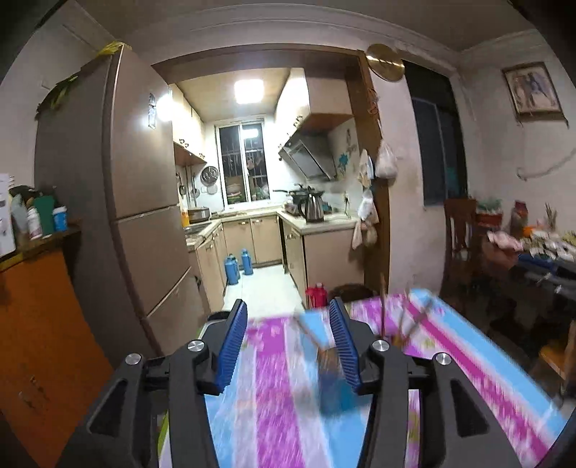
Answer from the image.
What's the 3D distance the table located at column 273, row 413 to point column 130, row 300?
A: 36.4 cm
B: 105.5 cm
C: 62.0 cm
D: 21.4 cm
-> C: 62.0 cm
What's the 3D distance point column 298, row 333 to point column 195, row 84?
A: 241.5 cm
B: 134.5 cm
-> A: 241.5 cm
What's the 3D distance point column 114, row 176 to point column 197, row 104?
A: 83.1 cm
B: 235.8 cm
C: 140.0 cm
D: 397.4 cm
-> B: 235.8 cm
What's the 3D distance point column 244, row 286 to point column 328, row 212?
A: 133.8 cm
B: 67.9 cm
-> A: 133.8 cm
So how far away from us is point column 244, row 286 in this picture?
A: 479.8 cm
B: 266.4 cm
-> B: 266.4 cm
Point column 195, row 84: how much farther than the table located at column 273, row 413?
A: 69.3 cm
B: 17.9 cm
C: 35.2 cm
D: 136.3 cm
-> D: 136.3 cm
How far back from the lens is point column 114, row 176?
A: 141.5 cm
B: 52.8 cm
C: 32.3 cm
D: 86.5 cm
-> B: 52.8 cm
